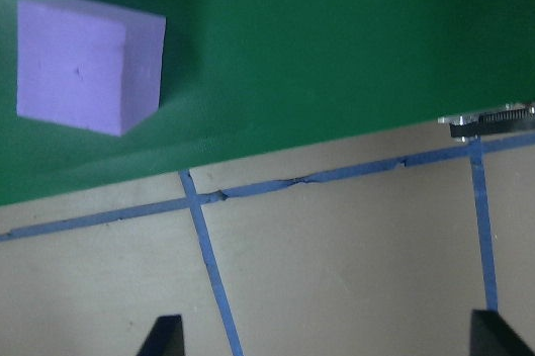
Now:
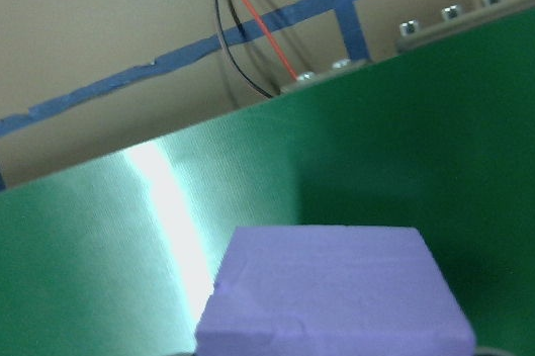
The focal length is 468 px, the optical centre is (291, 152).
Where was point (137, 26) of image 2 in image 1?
out of view
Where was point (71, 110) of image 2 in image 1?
out of view
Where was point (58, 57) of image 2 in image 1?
out of view
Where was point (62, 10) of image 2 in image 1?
out of view
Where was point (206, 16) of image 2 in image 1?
out of view
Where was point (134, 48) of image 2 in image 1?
out of view
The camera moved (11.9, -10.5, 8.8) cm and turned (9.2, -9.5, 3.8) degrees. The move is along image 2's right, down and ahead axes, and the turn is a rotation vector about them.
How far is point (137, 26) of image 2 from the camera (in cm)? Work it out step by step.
Same point in image 1: out of view, so can't triangulate
Estimated depth ~ 26.0 cm
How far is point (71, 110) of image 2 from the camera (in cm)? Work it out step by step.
Same point in image 1: out of view, so can't triangulate
Estimated depth ~ 27.7 cm
